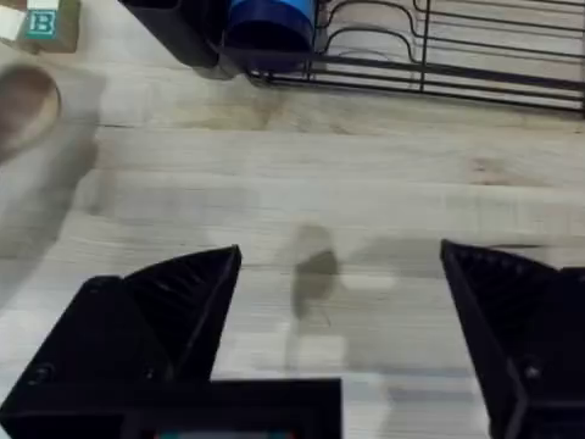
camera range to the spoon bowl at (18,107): 47.8 centimeters.
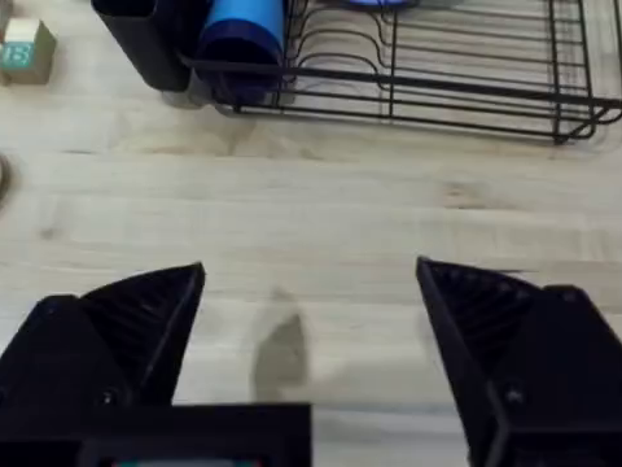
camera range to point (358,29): 51.1 centimeters.
